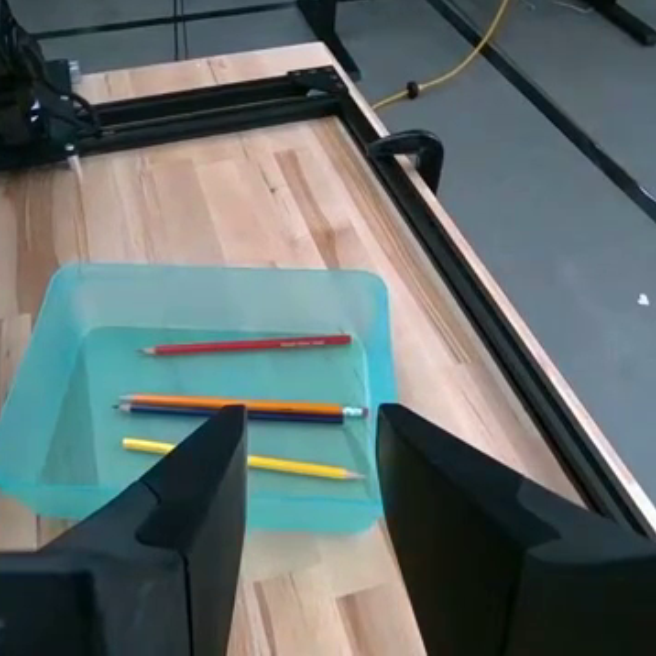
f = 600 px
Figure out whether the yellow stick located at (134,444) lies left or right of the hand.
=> Easy: left.
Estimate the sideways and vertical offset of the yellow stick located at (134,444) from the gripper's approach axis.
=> To center the yellow stick located at (134,444) on the tool axis, the gripper moves 0.106 metres to the left and 0.177 metres down.
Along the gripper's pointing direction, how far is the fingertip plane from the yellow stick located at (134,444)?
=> The yellow stick located at (134,444) is 0.282 metres ahead.
